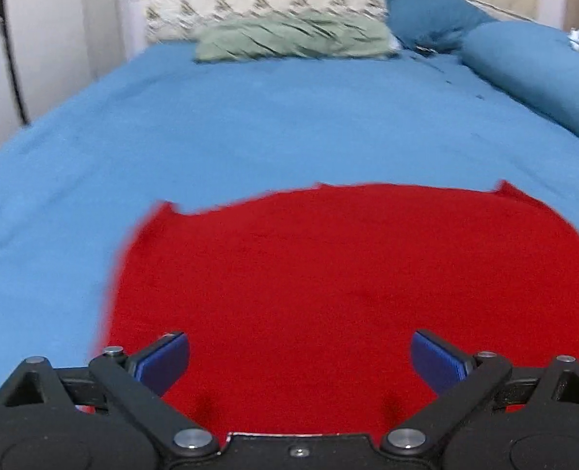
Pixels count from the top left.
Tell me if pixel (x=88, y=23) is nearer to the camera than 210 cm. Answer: yep
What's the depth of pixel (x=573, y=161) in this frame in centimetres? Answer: 45.0
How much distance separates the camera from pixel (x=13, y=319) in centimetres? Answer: 22.9
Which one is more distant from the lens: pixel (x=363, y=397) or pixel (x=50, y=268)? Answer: pixel (x=50, y=268)
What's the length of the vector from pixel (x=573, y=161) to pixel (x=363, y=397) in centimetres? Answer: 54.7
